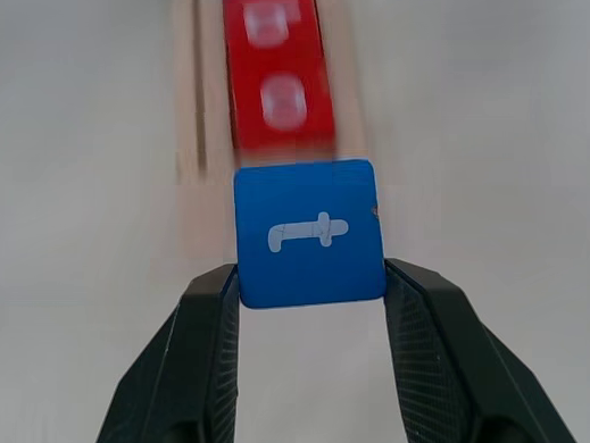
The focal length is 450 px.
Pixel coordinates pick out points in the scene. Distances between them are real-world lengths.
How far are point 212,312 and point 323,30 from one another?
0.135 metres

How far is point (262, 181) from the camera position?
0.100 metres

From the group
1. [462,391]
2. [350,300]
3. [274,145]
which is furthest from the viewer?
[274,145]

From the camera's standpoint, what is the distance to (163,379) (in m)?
0.062

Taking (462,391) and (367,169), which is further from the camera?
(367,169)

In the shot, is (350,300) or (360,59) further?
(360,59)

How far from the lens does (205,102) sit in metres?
0.163

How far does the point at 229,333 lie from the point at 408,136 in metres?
0.111

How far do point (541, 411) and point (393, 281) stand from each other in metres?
0.036

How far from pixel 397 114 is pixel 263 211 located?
87mm

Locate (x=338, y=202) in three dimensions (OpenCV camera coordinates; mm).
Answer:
(9, -4, 98)

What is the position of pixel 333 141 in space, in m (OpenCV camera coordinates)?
(0.013, -0.026, 0.150)

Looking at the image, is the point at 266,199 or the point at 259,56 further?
the point at 259,56

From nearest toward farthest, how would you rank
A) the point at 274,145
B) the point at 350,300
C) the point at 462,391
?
1. the point at 462,391
2. the point at 350,300
3. the point at 274,145

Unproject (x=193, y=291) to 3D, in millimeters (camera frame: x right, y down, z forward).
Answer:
(-18, 12, 78)

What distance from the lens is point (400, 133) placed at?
16.2 cm

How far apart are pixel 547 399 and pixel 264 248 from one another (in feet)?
0.189

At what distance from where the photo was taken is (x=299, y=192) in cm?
9.9

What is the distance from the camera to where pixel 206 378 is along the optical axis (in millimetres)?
62

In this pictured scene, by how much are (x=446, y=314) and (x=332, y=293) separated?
2.9 centimetres

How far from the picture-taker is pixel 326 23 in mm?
174

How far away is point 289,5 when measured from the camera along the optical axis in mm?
161

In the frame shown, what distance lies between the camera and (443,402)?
0.064 m
